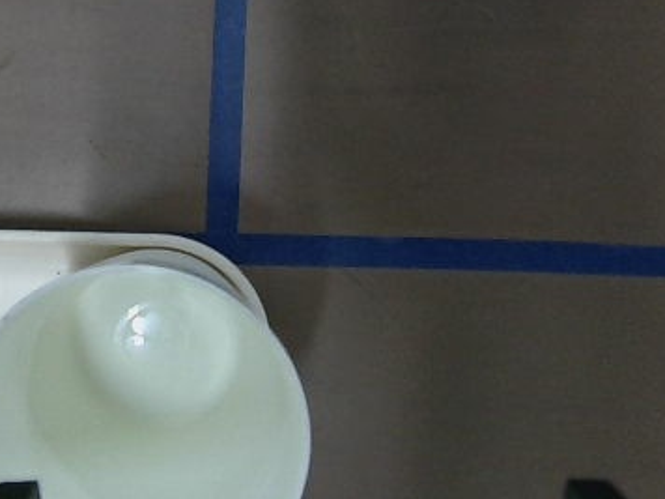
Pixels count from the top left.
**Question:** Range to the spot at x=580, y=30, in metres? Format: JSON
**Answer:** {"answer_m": 0.273}

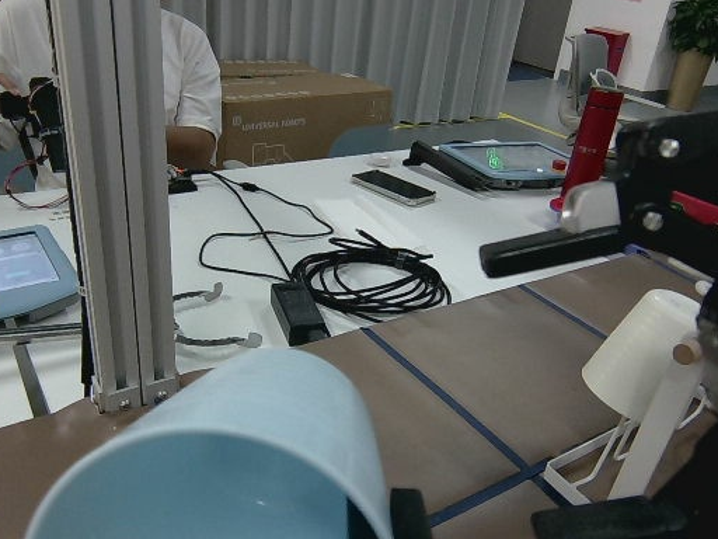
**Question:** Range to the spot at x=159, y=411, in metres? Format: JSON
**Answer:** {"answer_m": 0.143}

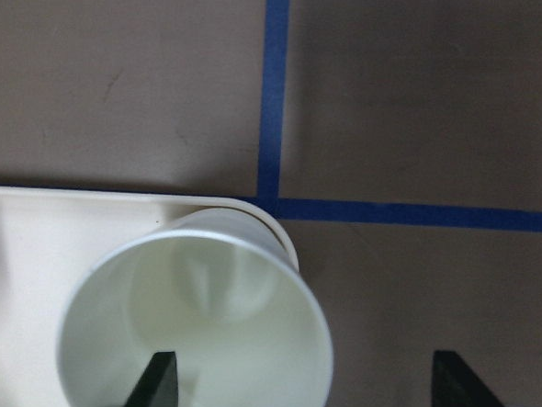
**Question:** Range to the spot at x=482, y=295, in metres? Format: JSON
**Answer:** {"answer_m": 0.207}

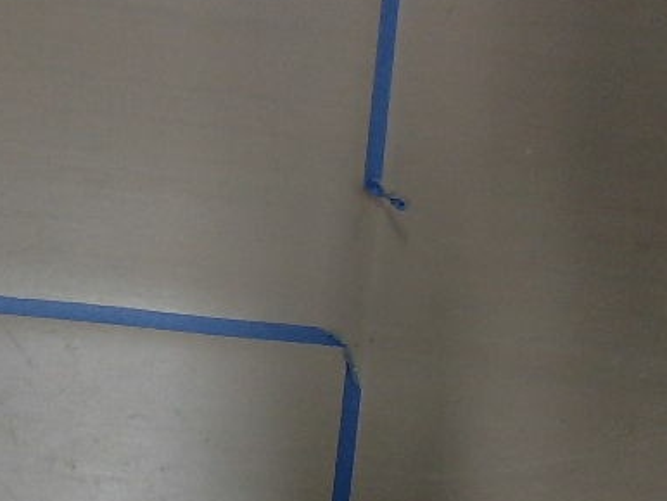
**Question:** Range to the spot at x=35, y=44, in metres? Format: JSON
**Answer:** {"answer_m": 0.436}

